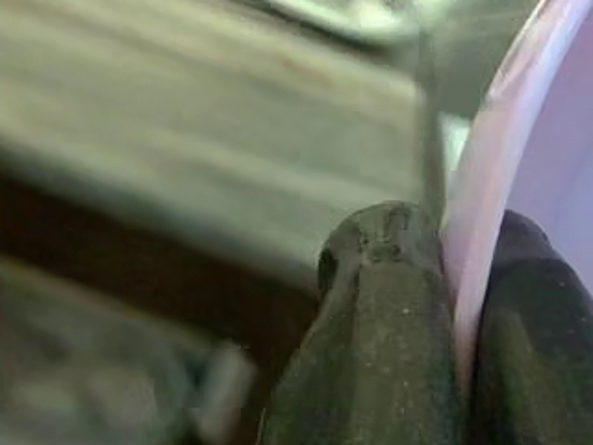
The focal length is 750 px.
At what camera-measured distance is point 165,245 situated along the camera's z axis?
377 mm

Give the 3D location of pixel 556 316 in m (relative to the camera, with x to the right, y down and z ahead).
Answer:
(0.023, 0.008, 0.065)

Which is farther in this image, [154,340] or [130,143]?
[154,340]

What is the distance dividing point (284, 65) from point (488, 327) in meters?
0.548

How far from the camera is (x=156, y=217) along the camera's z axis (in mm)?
365

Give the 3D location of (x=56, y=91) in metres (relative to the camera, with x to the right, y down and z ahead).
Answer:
(-0.127, -0.070, 0.413)

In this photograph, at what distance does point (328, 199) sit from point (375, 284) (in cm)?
34.9

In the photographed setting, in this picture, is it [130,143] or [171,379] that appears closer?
[130,143]

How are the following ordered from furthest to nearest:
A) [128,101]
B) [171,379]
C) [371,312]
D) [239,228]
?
[171,379] → [128,101] → [239,228] → [371,312]

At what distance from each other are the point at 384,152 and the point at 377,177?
0.051 m

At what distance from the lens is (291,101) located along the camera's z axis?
53.5 centimetres

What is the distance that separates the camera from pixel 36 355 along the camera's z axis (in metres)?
0.895

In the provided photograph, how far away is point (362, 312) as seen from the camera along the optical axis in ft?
0.219

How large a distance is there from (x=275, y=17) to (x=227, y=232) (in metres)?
0.404

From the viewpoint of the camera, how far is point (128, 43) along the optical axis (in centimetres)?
51.3

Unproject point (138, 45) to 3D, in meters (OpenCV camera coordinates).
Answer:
(-0.106, -0.120, 0.517)

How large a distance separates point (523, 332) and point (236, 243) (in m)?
0.303

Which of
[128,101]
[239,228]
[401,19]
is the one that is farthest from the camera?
[401,19]

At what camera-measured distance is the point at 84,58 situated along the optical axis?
465mm

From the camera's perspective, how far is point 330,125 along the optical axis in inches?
20.61

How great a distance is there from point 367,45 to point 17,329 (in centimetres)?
52.1

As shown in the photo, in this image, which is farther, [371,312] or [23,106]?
[23,106]

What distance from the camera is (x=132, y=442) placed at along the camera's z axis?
85.5cm
